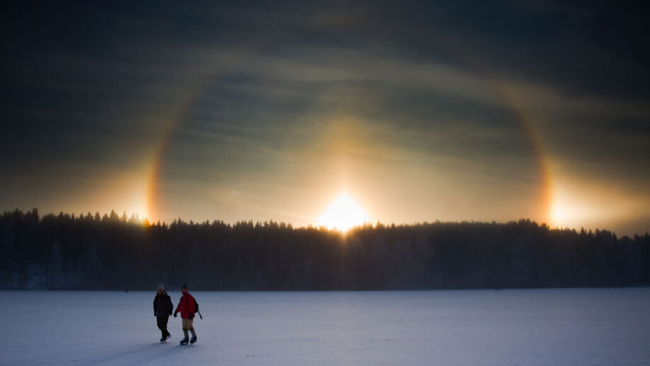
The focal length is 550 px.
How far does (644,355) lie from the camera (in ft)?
57.6

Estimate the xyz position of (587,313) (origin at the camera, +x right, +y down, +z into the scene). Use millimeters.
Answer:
(17874, 8905, 37656)

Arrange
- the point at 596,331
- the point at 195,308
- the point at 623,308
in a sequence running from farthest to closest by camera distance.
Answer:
the point at 623,308 → the point at 596,331 → the point at 195,308

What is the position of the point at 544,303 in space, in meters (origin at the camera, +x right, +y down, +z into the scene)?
(21.50, 11.78, 54.28)

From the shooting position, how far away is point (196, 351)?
18781 millimetres

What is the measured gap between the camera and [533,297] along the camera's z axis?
72250 mm

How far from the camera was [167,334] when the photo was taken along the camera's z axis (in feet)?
70.8

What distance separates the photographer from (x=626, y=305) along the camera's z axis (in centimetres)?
4975

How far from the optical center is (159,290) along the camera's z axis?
21.4m

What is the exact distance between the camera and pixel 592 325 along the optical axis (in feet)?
94.1

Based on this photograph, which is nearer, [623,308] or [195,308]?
[195,308]

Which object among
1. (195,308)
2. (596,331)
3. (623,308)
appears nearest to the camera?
(195,308)

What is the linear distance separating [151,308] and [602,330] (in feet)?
110

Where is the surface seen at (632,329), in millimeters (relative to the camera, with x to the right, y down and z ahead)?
(14545, 6921, 26234)

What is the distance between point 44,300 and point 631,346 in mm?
57183

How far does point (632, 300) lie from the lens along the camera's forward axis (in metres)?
59.4

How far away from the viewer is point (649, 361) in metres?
16.4

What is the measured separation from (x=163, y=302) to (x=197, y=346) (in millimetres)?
2386

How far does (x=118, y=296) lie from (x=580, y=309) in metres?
61.5

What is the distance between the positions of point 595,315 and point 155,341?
2849 centimetres

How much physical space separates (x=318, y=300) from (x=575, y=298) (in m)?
31.9
